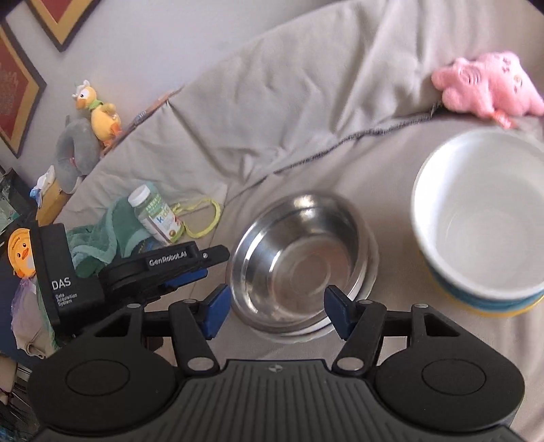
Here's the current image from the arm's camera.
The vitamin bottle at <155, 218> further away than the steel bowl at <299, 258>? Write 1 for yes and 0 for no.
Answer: 1
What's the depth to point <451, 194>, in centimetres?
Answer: 21.0 centimetres.
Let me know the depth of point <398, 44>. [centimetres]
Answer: Estimated at 35.8 centimetres.
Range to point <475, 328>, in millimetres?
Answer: Depth: 171 millimetres.
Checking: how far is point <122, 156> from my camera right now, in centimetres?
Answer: Roughly 65.6 centimetres.
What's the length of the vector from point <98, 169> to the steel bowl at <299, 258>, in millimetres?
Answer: Estimated: 817 millimetres.
